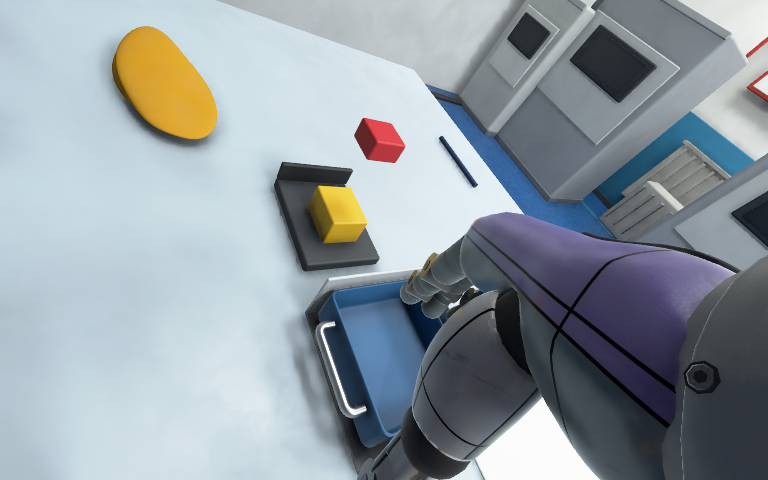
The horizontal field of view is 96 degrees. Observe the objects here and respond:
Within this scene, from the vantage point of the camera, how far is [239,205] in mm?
473

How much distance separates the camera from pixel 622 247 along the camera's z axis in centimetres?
7.1

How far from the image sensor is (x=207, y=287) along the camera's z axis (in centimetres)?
38.2

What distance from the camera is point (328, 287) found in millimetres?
380

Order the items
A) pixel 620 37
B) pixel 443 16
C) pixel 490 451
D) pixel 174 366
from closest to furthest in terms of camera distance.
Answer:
pixel 174 366 → pixel 490 451 → pixel 620 37 → pixel 443 16

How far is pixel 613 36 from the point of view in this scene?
8.735 feet

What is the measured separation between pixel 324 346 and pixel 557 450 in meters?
0.365

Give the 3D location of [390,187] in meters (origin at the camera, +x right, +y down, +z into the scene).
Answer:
(0.013, -0.103, 0.678)

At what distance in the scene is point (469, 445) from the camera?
9.1cm

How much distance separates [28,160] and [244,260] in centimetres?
24.7

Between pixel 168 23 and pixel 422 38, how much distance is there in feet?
9.618

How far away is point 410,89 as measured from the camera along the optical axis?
1.066 metres

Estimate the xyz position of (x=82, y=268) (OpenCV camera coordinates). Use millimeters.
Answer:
(-293, 28, 335)

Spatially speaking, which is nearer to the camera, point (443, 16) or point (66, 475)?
point (66, 475)

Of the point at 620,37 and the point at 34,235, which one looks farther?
the point at 620,37

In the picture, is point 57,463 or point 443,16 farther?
point 443,16

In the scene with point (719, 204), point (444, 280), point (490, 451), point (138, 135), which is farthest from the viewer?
point (719, 204)

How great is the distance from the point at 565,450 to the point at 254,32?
1.010m

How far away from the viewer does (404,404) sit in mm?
391

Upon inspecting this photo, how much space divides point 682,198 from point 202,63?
4219mm

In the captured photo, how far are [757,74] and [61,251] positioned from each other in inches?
185.85

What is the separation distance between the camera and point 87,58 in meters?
0.508

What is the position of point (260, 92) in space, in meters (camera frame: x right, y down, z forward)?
(-0.239, -0.285, 0.667)
